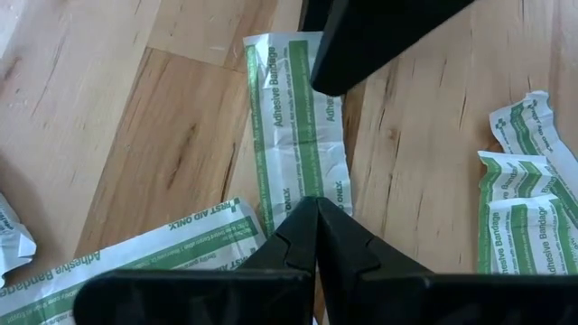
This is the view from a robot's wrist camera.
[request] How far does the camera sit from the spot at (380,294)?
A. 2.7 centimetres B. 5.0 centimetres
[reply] B.
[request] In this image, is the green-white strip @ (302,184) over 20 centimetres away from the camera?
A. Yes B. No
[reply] B.
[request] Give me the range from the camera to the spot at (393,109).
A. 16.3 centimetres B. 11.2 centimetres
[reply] B.
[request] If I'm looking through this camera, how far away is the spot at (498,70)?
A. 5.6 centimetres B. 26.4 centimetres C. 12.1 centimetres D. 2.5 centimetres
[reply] C.
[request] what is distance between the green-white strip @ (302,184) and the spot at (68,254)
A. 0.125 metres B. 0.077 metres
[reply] B.
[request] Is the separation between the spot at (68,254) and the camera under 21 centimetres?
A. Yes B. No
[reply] A.
